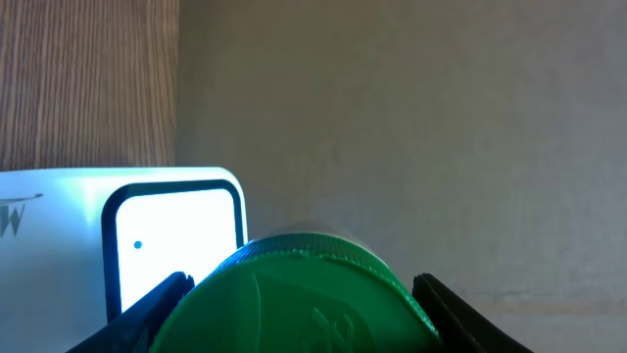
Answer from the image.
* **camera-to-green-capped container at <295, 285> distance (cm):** 6.5
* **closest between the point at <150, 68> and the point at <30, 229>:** point at <30, 229>
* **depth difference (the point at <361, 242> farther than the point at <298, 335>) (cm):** 18.6
